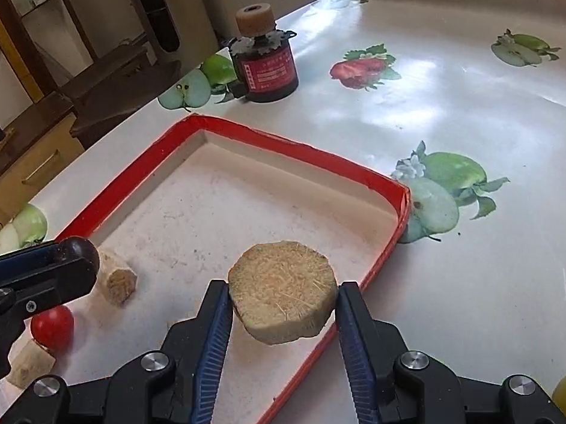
the beige chunk at (283, 287), width
=> about 3.3 centimeters
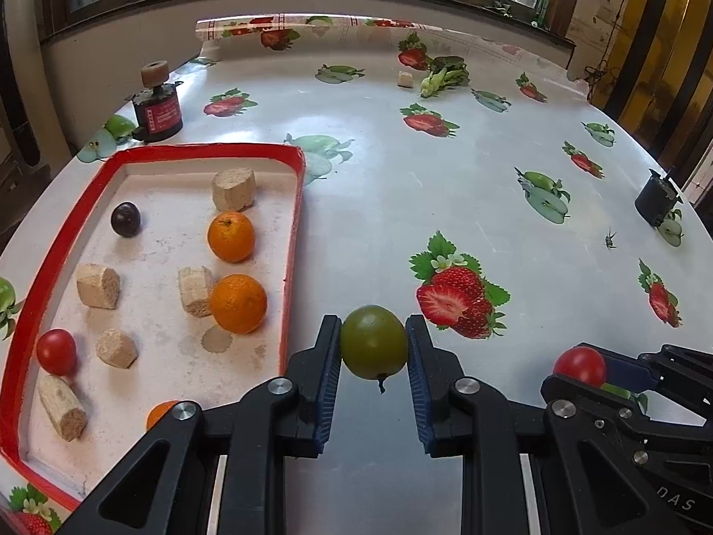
the green fruit at (372, 338), width
=> about 2.7 centimeters
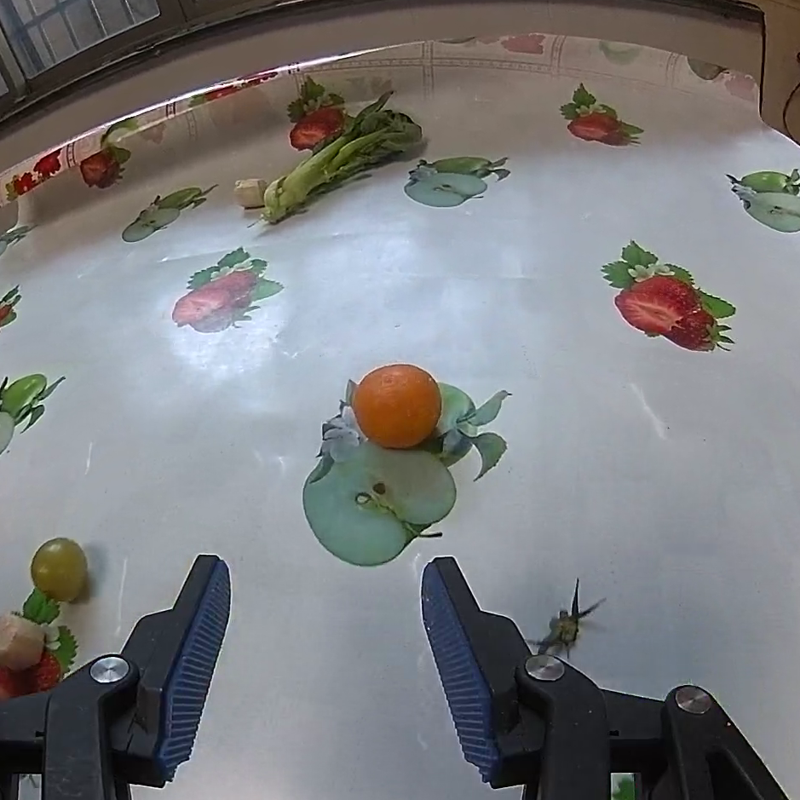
the orange round citrus fruit at (395, 403), width
=> about 3.6 centimeters
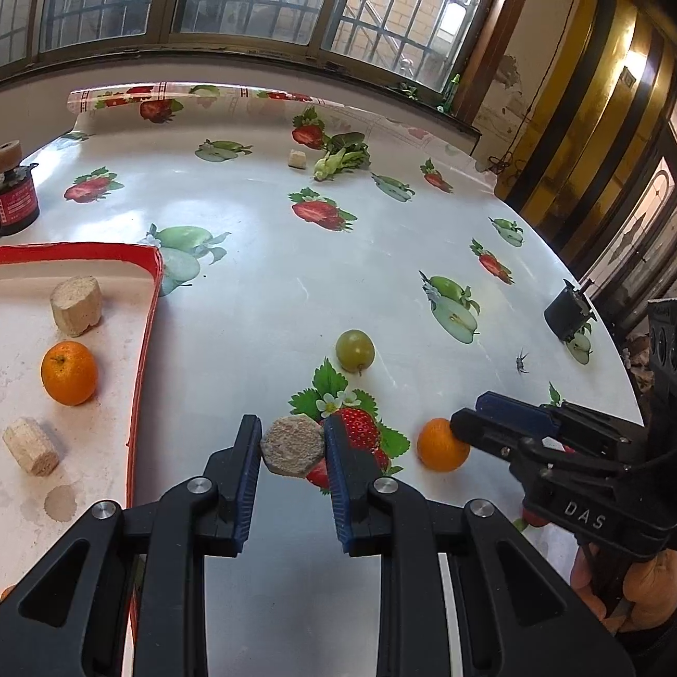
the grey-brown hexagonal chunk at (294, 440), width
=> about 2.4 centimeters
